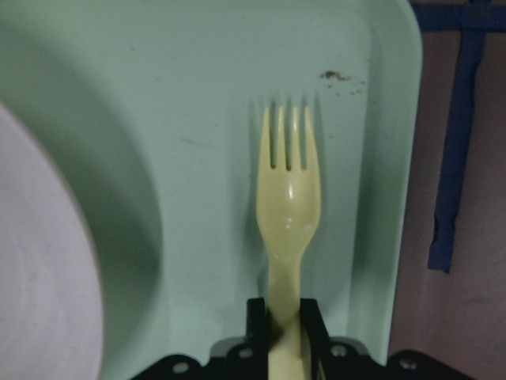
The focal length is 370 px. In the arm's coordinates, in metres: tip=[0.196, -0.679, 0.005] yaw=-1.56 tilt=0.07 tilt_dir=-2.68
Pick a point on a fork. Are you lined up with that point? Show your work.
Fork: at (288, 198)
Spot straight below the gripper: (282, 323)
Gap right in the picture ≈ 0.002 m
Gap up in the picture ≈ 0.058 m
Picture right, in the arm's axes = (cos(yaw), sin(yaw)) = (cos(-1.56), sin(-1.56)) = (0.011, -1.000)
Picture up, in the arm's axes = (-sin(yaw), cos(yaw)) = (1.000, 0.011)
Move = gap right × picture right + gap up × picture up = 0.002 × (0.011, -1.000) + 0.058 × (1.000, 0.011) = (0.058, -0.001) m
New position = tip + move = (0.196, -0.679) + (0.058, -0.001) = (0.254, -0.680) m
Length of the move = √(0.058² + (-0.001)²) = 0.058 m
Lined up (within 0.02 m)? 0.058 ≥ 0.02, so no
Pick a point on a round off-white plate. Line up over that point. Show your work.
Round off-white plate: at (51, 312)
Spot straight below the gripper: (282, 323)
Gap right in the picture ≈ -0.097 m
Gap up in the picture ≈ 0.011 m
Picture right, in the arm's axes = (cos(yaw), sin(yaw)) = (cos(-1.56), sin(-1.56)) = (0.011, -1.000)
Picture up, in the arm's axes = (-sin(yaw), cos(yaw)) = (1.000, 0.011)
Move = gap right × picture right + gap up × picture up = -0.097 × (0.011, -1.000) + 0.011 × (1.000, 0.011) = (0.010, 0.097) m
New position = tip + move = (0.196, -0.679) + (0.010, 0.097) = (0.206, -0.582) m
Length of the move = √(0.010² + 0.097²) = 0.098 m
Lined up before moving (within 0.02 m)? 0.098 ≥ 0.02, so no
